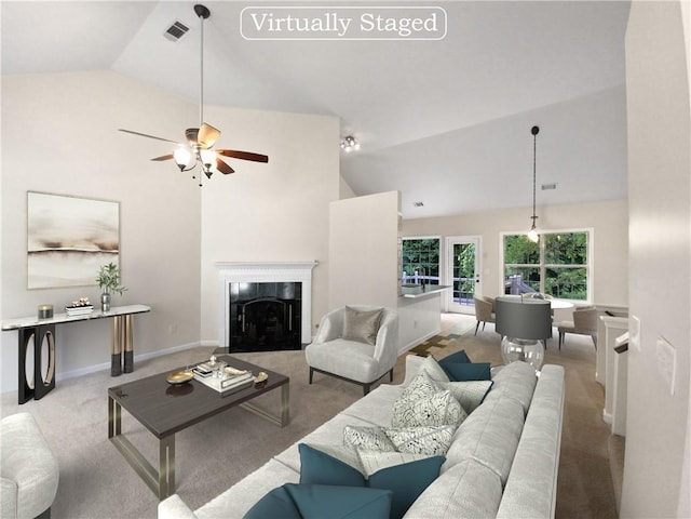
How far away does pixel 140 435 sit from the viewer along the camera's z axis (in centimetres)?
234

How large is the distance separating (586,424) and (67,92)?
624cm

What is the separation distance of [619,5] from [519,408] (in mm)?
3477

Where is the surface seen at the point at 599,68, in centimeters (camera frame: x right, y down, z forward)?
(293, -219, 344)

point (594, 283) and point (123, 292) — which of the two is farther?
point (594, 283)

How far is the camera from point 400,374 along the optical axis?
3.60 m

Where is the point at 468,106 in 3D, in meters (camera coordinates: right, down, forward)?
(1.73, -2.16, 4.22)

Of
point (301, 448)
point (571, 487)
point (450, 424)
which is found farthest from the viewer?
point (571, 487)

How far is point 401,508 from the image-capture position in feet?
3.01

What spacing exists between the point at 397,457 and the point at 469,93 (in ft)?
14.1

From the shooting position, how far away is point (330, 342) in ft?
10.7

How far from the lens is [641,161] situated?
3.90ft

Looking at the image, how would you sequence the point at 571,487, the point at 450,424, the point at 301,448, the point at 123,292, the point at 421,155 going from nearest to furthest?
the point at 301,448 < the point at 450,424 < the point at 571,487 < the point at 123,292 < the point at 421,155

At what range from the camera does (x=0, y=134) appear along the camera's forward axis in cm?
302

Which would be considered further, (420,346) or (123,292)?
(420,346)

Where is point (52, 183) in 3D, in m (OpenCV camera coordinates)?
(-3.26, -0.85, 3.32)

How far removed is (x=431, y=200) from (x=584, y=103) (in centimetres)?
338

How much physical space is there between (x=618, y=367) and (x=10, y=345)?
5523 mm

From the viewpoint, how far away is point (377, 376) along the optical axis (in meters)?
2.89

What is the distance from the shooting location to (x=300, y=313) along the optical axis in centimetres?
473

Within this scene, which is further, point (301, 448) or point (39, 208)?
point (39, 208)

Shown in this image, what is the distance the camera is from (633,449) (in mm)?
1312

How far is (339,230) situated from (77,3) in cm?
352
